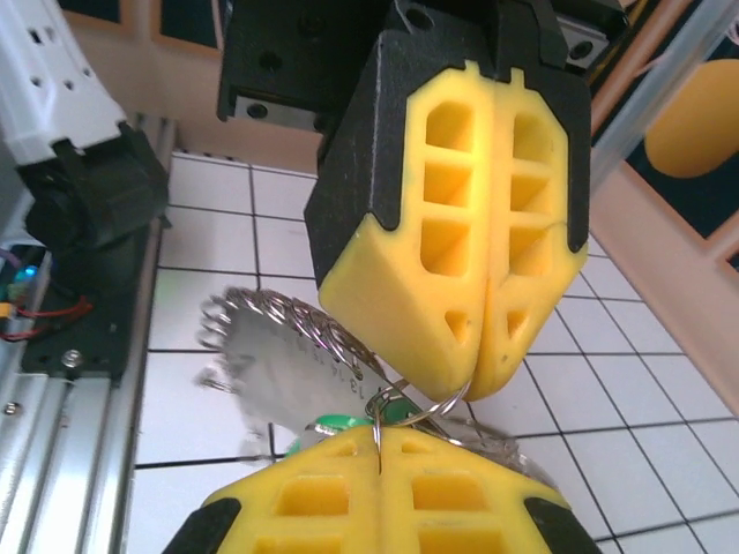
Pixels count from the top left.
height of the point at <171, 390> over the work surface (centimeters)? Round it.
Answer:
0 centimetres
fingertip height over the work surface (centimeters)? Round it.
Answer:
27 centimetres
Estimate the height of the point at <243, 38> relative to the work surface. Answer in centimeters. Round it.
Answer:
31 centimetres
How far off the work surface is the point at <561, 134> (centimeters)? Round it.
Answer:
32 centimetres
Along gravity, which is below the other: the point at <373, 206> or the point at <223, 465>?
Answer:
the point at <223, 465>
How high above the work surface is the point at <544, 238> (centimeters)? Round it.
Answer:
31 centimetres
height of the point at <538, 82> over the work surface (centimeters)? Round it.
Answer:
33 centimetres
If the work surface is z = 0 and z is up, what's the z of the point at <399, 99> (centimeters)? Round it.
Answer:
32 centimetres
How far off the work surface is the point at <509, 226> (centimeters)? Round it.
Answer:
31 centimetres
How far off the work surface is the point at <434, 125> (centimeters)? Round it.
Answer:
32 centimetres
